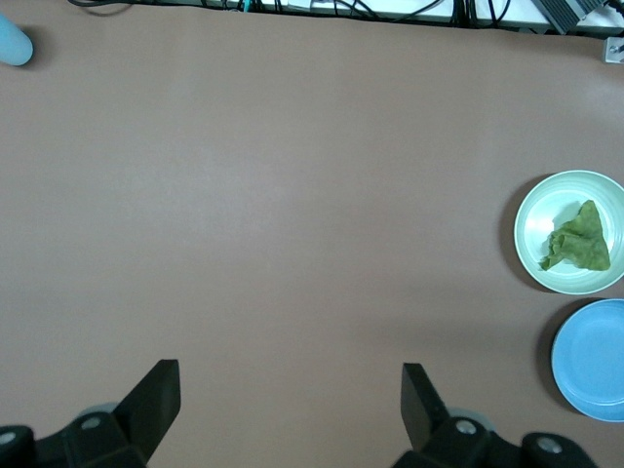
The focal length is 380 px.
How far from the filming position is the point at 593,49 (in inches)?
24.17

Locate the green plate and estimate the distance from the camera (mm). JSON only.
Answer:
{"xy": [537, 222], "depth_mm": 610}

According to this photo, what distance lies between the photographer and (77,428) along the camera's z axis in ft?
0.341

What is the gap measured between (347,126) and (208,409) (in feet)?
1.742

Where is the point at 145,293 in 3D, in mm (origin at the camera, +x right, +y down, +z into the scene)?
(-288, 95, 639)

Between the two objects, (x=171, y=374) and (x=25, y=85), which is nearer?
(x=171, y=374)

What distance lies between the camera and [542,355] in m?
0.623

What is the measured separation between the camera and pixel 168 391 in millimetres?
141

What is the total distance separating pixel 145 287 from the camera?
25.15 inches

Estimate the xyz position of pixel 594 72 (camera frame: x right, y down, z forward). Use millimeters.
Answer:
(458, -272, 615)

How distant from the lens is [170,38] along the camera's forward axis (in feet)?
2.079

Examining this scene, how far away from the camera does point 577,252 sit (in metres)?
0.600

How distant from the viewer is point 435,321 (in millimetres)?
626

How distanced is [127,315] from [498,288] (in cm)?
62.7

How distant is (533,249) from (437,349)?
0.227 meters

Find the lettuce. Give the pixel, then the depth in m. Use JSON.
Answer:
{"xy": [579, 241], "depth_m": 0.597}

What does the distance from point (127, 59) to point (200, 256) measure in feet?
1.172

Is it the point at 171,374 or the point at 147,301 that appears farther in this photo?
the point at 147,301

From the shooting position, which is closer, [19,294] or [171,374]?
[171,374]
